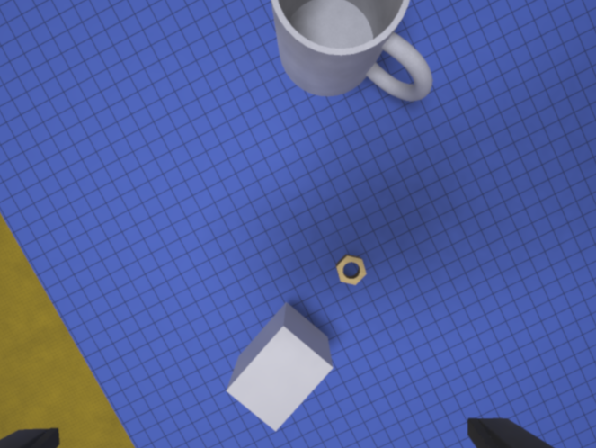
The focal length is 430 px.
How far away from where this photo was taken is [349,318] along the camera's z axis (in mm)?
322

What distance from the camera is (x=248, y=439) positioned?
331 mm

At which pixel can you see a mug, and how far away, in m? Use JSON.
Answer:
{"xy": [345, 28], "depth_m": 0.300}

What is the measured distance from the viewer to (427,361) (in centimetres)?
32.5

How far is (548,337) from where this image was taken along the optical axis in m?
0.323

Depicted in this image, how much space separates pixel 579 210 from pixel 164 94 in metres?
0.313

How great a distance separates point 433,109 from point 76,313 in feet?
0.995

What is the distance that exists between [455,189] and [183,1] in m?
0.235

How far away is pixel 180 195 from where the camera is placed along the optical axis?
315 millimetres

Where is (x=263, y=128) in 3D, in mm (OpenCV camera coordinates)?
(-25, -69, 310)

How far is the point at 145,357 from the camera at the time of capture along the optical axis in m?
0.326

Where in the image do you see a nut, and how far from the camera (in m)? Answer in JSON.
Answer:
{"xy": [354, 277], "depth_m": 0.312}

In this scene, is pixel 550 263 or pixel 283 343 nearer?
pixel 283 343

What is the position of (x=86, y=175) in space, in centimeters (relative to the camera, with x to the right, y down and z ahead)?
(-15.4, -3.5, 31.4)

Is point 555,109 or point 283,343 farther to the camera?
point 555,109

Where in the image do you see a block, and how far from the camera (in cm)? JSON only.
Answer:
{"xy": [280, 367], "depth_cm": 26.8}

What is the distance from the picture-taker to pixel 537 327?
32.2 centimetres

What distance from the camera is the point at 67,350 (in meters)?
0.983

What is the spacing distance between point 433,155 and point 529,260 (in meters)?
0.106
